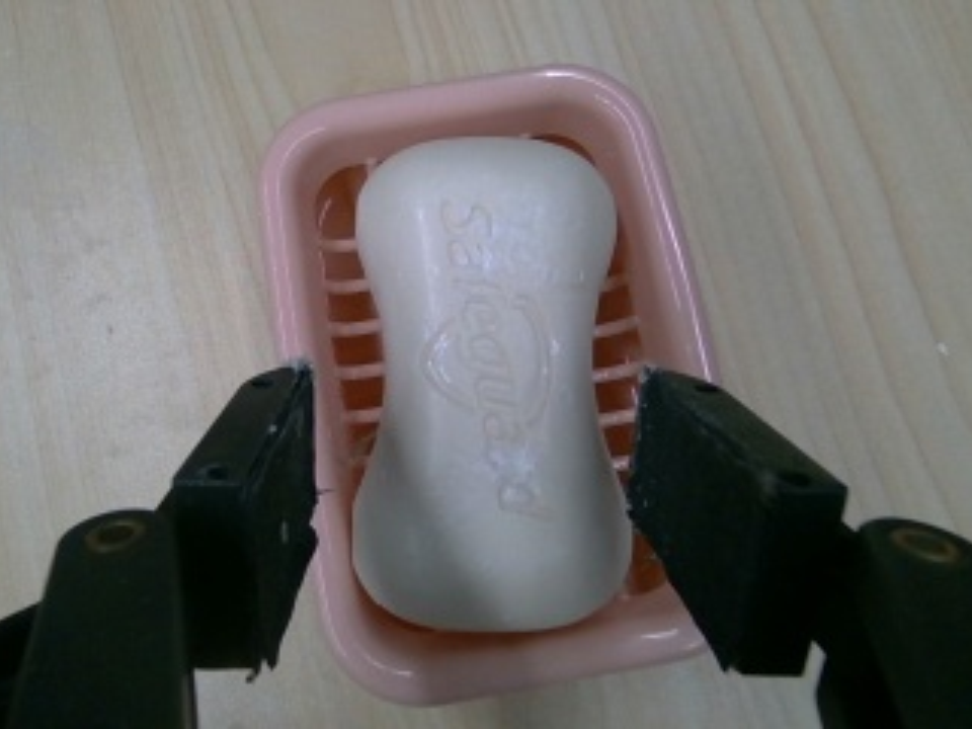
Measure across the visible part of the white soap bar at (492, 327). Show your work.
Real size ≈ 9.0 cm
Edges: (492, 141), (492, 630)
Size in the image = 630 - 141 = 489 px
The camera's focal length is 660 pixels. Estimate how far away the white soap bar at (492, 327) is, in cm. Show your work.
Distance = focal length · real size / size in the image = 660 · 9.0 / 489 = 12.1 cm
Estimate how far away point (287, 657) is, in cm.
15.4
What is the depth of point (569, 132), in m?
0.147
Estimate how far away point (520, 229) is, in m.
0.119
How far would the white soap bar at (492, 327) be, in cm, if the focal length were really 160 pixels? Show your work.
Distance = focal length · real size / size in the image = 160 · 9.0 / 489 = 2.9 cm
